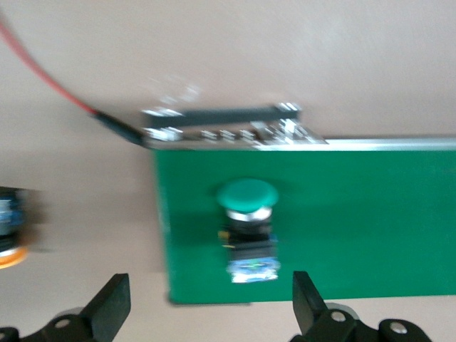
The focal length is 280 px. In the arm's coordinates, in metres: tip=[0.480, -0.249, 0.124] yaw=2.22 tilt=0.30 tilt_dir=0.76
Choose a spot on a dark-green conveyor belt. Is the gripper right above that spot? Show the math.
Dark-green conveyor belt: pixel (370, 214)
Going straight down, the gripper lands at: (214, 219)
Error right in the image ≈ 0.130 m
Error up in the image ≈ 0.001 m
Image right, in the arm's axes = (cos(yaw), sin(yaw)) = (cos(2.22), sin(2.22)) = (-0.605, 0.797)
Image up, in the arm's axes = (-sin(yaw), cos(yaw)) = (-0.797, -0.605)
Move = error right · image right + error up · image up = 0.130 · (-0.605, 0.797) + 0.001 · (-0.797, -0.605) = (-0.079, 0.103) m
Target = tip + move = (0.480, -0.249) + (-0.079, 0.103) = (0.401, -0.146) m
Length of the move = √((-0.079)² + 0.103²) = 0.130 m
Lined up (within 0.02 m)? 0.130 ≥ 0.02, so no
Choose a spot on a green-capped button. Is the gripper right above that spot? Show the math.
Green-capped button: pixel (247, 228)
Going straight down, the gripper lands at: (214, 219)
Error right in the image ≈ 0.026 m
Error up in the image ≈ -0.004 m
Image right, in the arm's axes = (cos(yaw), sin(yaw)) = (cos(2.22), sin(2.22)) = (-0.605, 0.797)
Image up, in the arm's axes = (-sin(yaw), cos(yaw)) = (-0.797, -0.605)
Move = error right · image right + error up · image up = 0.026 · (-0.605, 0.797) + (-0.004) · (-0.797, -0.605) = (-0.013, 0.023) m
Target = tip + move = (0.480, -0.249) + (-0.013, 0.023) = (0.467, -0.226) m
Length of the move = √((-0.013)² + 0.023²) = 0.026 m
Lined up (within 0.02 m)? 0.026 ≥ 0.02, so no
